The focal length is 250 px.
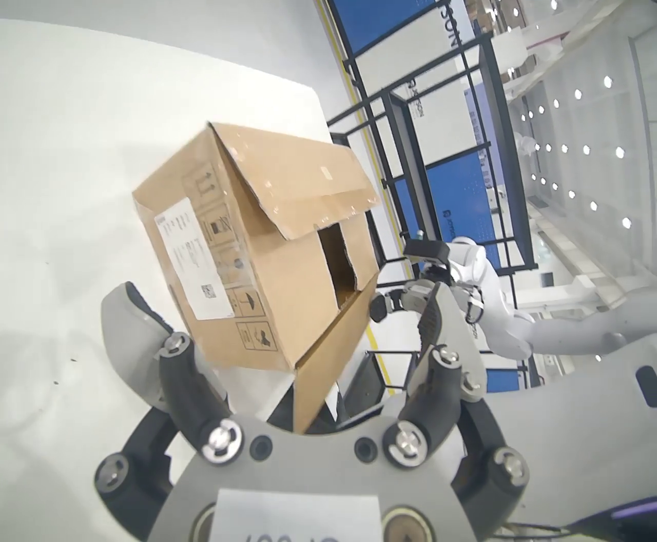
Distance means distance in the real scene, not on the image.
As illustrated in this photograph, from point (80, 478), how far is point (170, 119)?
0.437 metres

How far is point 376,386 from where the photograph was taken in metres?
1.945

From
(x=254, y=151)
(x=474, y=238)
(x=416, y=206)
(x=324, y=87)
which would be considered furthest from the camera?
(x=474, y=238)

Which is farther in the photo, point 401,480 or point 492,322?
point 492,322

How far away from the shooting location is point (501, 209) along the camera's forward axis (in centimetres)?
257.8

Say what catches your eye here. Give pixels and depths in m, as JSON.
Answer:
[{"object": "box", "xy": [246, 232], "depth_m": 0.210}]

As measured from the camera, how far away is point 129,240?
277 millimetres

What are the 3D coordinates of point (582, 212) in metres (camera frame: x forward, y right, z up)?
(4.496, 5.350, 1.257)

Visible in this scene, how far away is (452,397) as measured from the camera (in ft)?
0.223

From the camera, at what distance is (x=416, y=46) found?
7.659ft

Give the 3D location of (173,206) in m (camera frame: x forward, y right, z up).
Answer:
(0.244, -0.142, 0.070)

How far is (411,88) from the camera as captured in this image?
97.76 inches

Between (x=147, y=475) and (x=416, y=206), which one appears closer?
(x=147, y=475)

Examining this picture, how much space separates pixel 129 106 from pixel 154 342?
0.369 meters

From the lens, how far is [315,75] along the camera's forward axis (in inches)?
81.29

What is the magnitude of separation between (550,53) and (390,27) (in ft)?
11.371

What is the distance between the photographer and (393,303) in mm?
476

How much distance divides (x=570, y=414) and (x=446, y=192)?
2.911 metres
